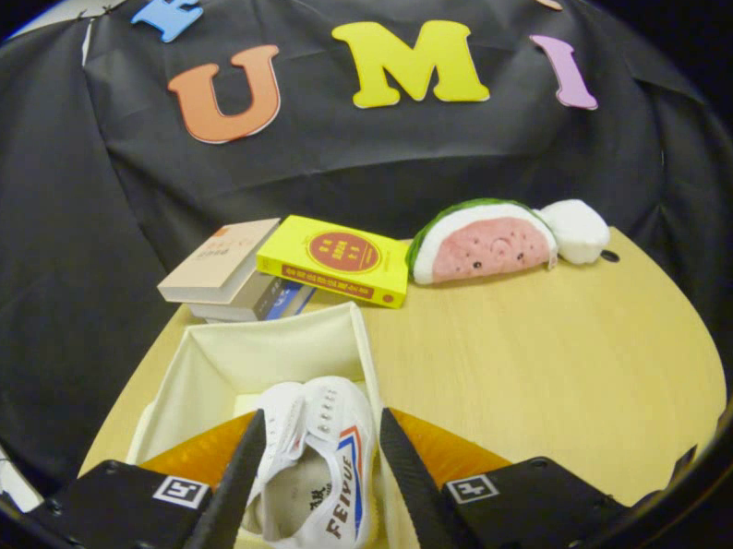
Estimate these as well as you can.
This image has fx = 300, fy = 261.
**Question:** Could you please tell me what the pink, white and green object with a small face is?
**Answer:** A plush watermelon slice.

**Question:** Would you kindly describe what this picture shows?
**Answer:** A gripper reaches toward a white shoe in a cream storage box on a wooden table, with books and a plush watermelon slice behind it and colourful letters on a black cloth backdrop.

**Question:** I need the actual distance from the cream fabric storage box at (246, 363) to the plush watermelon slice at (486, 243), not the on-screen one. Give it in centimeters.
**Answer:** 42.2

